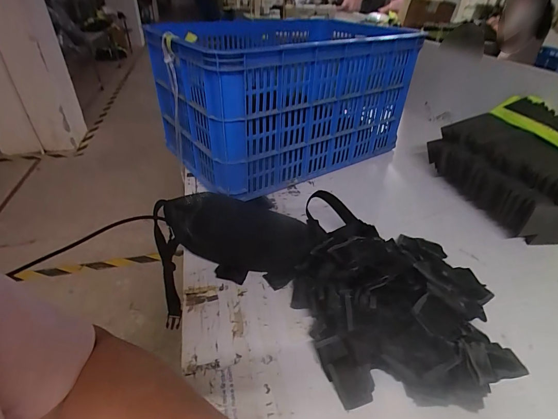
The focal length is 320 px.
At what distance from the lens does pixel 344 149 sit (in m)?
0.85

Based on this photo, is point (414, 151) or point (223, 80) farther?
point (414, 151)

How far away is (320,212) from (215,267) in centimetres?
27.9

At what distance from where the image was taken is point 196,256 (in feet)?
1.91

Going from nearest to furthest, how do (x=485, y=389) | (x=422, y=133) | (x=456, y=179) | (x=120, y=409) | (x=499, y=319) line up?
1. (x=120, y=409)
2. (x=485, y=389)
3. (x=499, y=319)
4. (x=456, y=179)
5. (x=422, y=133)

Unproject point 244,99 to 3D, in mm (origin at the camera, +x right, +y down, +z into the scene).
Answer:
(-65, -206, 602)

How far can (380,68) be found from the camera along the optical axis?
75.9 cm

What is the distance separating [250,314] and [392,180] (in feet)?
2.08

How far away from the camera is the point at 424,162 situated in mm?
935

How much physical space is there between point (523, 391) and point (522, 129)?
1.701 ft

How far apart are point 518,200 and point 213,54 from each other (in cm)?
61.1

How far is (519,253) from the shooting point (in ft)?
2.01

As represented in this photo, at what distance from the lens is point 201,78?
59.7 cm

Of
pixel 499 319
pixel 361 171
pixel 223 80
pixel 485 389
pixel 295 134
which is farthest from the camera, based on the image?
pixel 361 171

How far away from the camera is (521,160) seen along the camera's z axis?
628 millimetres

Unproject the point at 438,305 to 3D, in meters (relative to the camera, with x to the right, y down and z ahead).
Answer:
(0.200, 0.121, 0.403)

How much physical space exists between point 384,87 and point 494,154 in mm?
304

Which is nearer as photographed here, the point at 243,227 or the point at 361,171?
the point at 243,227

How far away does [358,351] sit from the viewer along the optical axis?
0.40 meters

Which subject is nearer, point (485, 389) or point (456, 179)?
point (485, 389)

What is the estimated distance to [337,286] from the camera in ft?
1.48

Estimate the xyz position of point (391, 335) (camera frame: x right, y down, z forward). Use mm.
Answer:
(139, 155, 395)

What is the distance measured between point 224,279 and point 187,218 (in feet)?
0.44
